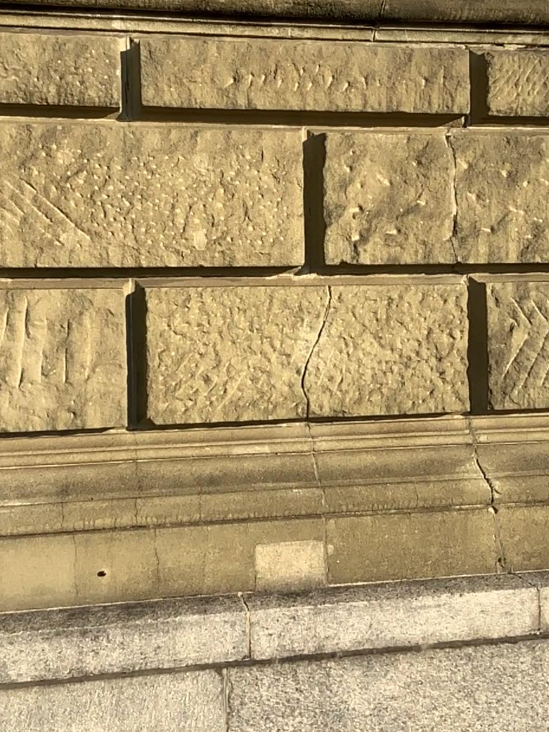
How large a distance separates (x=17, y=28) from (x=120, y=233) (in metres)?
0.71

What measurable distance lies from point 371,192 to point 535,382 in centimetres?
88

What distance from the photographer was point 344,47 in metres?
3.22

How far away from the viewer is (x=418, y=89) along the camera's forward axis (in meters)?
3.28

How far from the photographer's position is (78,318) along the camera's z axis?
10.2 feet

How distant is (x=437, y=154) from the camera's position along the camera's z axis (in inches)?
130

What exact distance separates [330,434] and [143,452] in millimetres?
621

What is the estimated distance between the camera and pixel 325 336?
10.7 feet

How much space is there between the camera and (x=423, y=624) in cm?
312

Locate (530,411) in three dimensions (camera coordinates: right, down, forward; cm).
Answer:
(89, 16, 345)

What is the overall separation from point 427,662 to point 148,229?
5.32 ft

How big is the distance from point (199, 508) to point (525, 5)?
201 cm

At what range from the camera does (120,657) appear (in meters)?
2.95

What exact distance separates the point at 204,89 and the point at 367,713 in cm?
203

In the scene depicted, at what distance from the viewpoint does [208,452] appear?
3242 millimetres

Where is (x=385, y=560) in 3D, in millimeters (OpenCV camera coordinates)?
(363, 630, 3252)

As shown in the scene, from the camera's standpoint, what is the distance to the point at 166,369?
3179 mm

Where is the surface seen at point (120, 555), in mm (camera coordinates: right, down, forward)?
(-473, 581, 3076)
